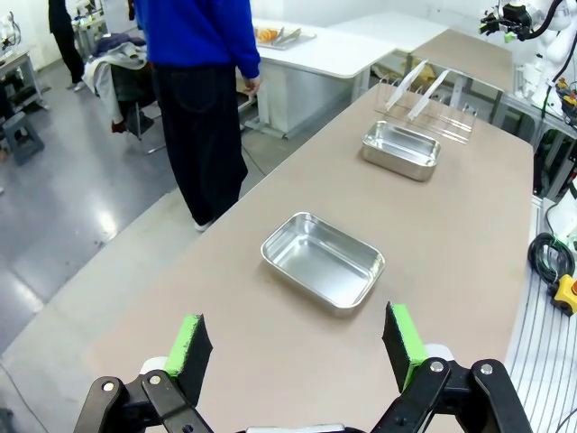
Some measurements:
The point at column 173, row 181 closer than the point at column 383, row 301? no
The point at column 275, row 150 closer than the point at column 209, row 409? no
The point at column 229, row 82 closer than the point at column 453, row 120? no
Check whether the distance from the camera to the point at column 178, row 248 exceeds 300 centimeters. no
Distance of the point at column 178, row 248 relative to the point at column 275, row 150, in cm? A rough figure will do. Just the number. 102
